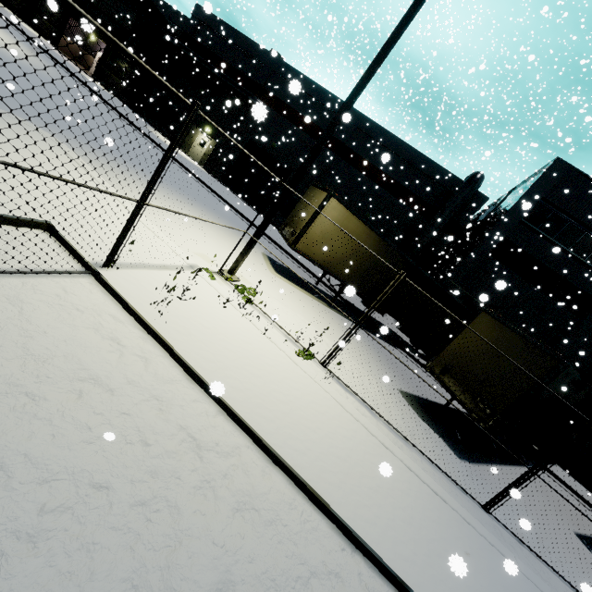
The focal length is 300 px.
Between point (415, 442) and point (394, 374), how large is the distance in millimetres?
4661

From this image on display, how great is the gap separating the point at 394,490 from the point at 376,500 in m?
0.70

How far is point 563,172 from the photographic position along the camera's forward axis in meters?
19.1

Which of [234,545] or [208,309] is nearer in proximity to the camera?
[234,545]

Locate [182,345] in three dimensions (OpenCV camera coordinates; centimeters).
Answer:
(-172, 75, 450)

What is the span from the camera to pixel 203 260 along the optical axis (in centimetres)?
846

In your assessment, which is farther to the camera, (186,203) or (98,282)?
(186,203)

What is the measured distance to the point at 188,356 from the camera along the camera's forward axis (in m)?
4.37

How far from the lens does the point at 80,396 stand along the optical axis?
3041 mm

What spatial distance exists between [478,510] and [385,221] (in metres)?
19.7

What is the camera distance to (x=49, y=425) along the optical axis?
2.65m

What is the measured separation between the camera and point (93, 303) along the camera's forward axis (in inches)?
167

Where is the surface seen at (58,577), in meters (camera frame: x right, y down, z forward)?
(-1.58, 1.88, 1.97)

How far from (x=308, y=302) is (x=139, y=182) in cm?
800

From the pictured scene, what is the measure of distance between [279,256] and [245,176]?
44.2 ft

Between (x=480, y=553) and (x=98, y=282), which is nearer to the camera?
(x=98, y=282)

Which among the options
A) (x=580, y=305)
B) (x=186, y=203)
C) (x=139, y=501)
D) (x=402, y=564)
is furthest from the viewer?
(x=580, y=305)

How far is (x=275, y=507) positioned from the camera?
3426 mm

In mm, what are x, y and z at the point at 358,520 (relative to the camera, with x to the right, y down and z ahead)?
(818, 2939, 3879)

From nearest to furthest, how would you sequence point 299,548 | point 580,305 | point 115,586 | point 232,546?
1. point 115,586
2. point 232,546
3. point 299,548
4. point 580,305

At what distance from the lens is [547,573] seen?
6305mm

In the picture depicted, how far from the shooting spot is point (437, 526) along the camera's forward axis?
193 inches

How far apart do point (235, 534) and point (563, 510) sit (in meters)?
15.3
